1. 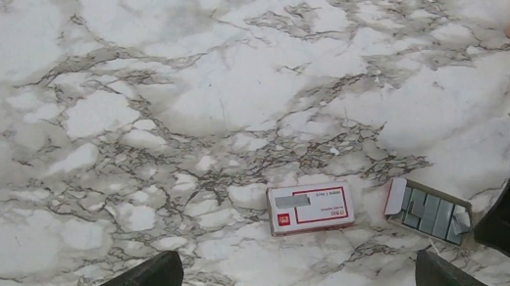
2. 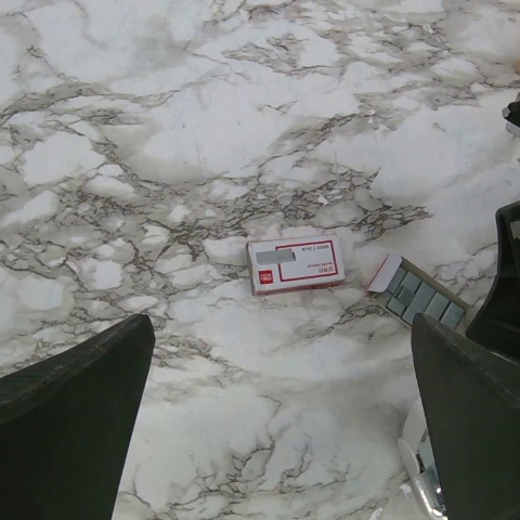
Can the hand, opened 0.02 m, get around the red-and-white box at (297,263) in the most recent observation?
Nope
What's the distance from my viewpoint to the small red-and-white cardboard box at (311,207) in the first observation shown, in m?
Roughly 0.346 m.
